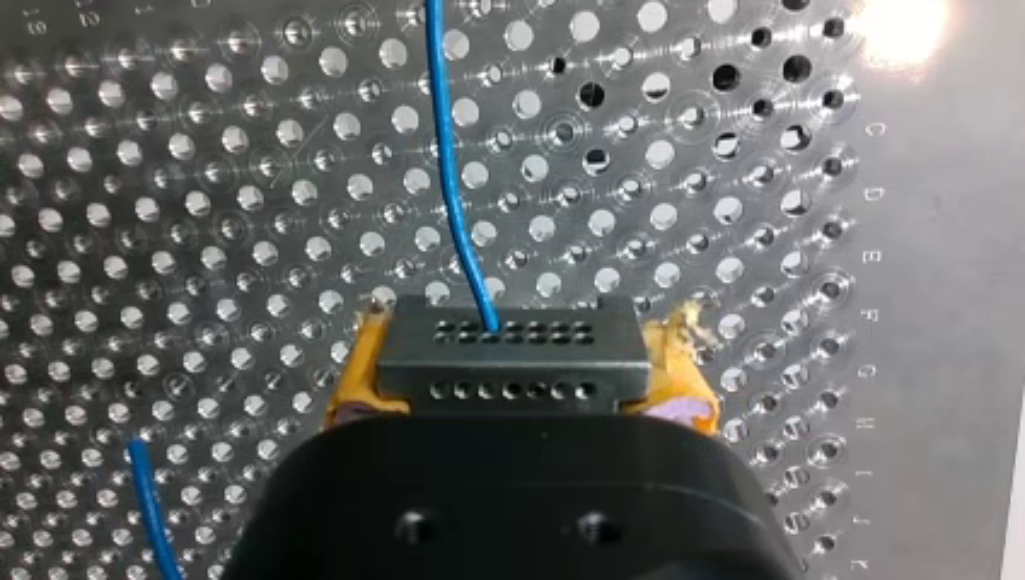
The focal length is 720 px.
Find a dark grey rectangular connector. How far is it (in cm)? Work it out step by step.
Location: (564, 356)
Edges: (380, 355), (646, 355)
Span in the image = 646 - 380 = 266 px
Actual span ≈ 4.4 cm
Distance = focal length × actual span / span in the image = 720 × 4.4 / 266 = 11.9 cm
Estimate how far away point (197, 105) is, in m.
0.24
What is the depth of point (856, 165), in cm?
22.0
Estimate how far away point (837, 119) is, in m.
0.22
